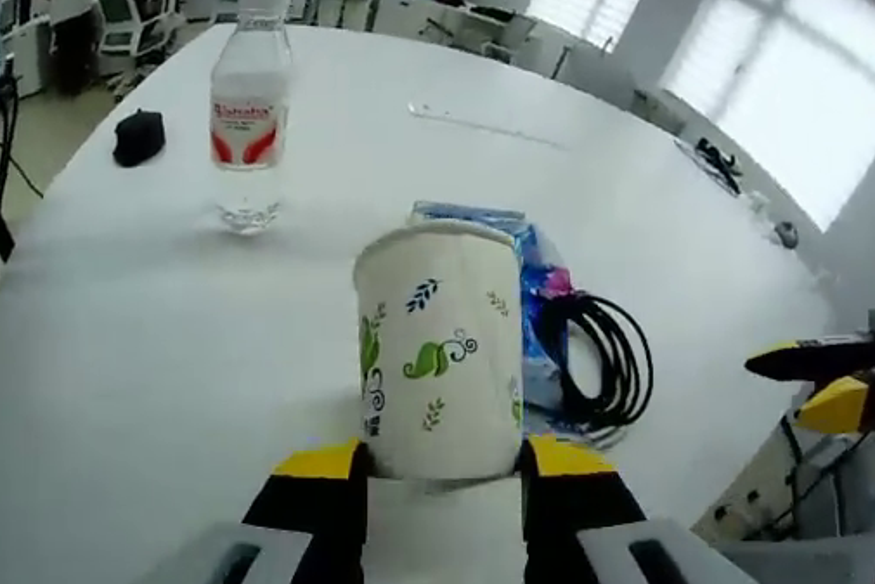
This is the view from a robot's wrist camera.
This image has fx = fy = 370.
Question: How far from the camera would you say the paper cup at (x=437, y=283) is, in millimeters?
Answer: About 110 mm.

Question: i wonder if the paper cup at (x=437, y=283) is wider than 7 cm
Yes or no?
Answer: No.

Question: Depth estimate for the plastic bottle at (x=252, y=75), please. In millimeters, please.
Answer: About 165 mm.

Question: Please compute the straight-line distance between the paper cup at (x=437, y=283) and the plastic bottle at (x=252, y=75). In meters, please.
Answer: About 0.17 m.

